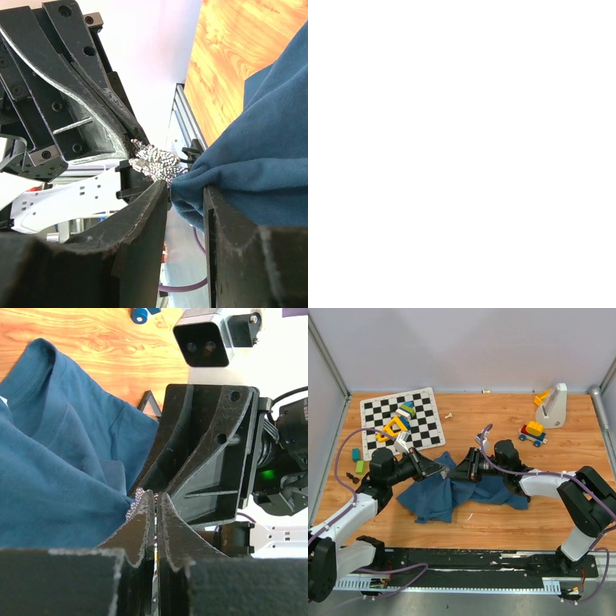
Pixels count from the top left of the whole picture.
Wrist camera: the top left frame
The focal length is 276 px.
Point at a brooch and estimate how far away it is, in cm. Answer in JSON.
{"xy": [154, 160], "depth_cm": 13.6}
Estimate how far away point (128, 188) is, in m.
0.431
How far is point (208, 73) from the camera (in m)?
0.511
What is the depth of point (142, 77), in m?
0.673
